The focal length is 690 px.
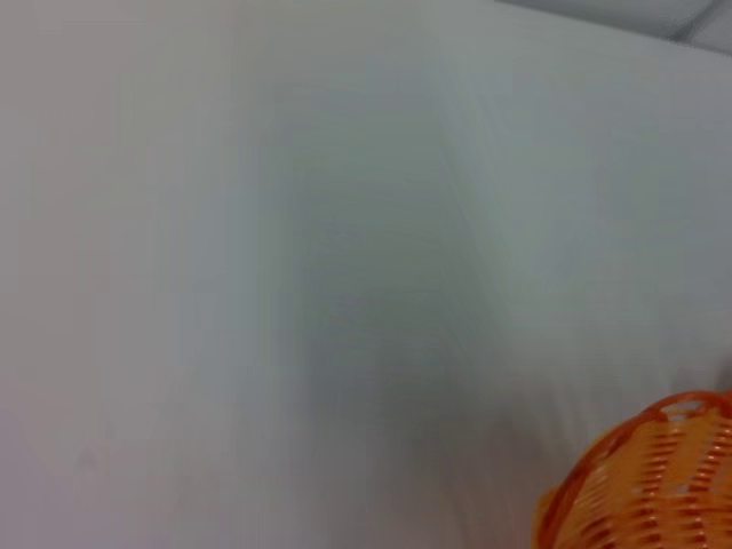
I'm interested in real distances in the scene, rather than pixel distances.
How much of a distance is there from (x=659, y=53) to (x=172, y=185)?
0.373 m

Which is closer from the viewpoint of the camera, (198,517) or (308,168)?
(198,517)

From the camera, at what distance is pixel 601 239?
37.7 cm

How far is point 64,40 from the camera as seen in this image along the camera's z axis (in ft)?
0.903

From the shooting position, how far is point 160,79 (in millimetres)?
288

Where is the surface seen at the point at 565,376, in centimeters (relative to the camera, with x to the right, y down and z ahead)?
(9.6, 4.6, 32.4)

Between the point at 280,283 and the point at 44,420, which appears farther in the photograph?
the point at 280,283

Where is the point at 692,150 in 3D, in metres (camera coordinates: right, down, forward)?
(0.216, -0.083, 0.456)

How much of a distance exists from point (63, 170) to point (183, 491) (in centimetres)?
12.1

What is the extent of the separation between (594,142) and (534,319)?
0.139m

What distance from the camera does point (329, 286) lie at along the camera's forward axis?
284 mm

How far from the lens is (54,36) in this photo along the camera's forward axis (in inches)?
10.78

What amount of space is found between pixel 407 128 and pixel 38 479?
0.734ft

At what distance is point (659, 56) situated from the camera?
1.589 ft

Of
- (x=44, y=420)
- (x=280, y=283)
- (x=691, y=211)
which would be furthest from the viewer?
(x=691, y=211)

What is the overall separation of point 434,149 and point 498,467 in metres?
0.155

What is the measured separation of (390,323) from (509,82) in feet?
0.596

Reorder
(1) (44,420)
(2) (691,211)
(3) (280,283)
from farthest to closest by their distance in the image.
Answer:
(2) (691,211), (3) (280,283), (1) (44,420)

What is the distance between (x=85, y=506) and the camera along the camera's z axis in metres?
0.211

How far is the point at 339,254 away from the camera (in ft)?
0.960

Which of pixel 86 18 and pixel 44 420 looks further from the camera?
pixel 86 18

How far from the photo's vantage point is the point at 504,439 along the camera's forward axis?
29.3 centimetres

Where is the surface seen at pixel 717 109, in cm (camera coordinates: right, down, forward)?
(25.2, -11.8, 49.4)
